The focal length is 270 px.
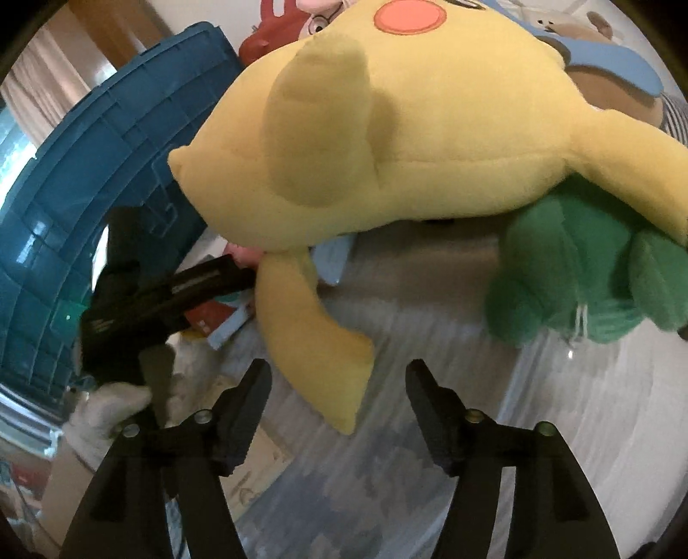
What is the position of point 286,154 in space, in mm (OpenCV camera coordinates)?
(-20, -52, 87)

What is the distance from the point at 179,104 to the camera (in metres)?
0.232

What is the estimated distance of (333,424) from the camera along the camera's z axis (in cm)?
15.0

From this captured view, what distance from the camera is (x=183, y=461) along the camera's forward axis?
0.183 feet

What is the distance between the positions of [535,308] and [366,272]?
135 mm

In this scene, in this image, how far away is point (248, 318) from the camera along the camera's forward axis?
0.229 m

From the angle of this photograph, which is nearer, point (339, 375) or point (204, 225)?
point (339, 375)

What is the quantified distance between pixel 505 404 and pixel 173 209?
397mm

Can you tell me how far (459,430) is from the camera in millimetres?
71

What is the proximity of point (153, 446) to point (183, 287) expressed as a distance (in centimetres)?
11.7

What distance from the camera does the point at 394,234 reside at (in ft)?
0.732

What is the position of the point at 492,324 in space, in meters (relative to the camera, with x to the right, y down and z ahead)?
(0.085, 0.017, 0.129)

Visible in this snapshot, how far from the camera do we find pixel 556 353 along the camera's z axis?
12.1 centimetres

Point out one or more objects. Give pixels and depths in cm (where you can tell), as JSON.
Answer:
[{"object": "blue plastic crate", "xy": [77, 206]}, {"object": "brown striped plush", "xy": [618, 94]}, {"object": "packet", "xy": [215, 318], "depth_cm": 19.9}, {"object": "big yellow plush", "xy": [387, 141]}, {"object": "flat beige box", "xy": [253, 468], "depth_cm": 16.2}, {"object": "green plush", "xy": [584, 275]}]

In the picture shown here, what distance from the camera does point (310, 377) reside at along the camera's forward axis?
150mm

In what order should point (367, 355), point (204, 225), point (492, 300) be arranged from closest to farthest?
point (492, 300) < point (367, 355) < point (204, 225)

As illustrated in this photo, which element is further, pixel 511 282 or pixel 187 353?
pixel 187 353

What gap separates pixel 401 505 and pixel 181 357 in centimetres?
26.4
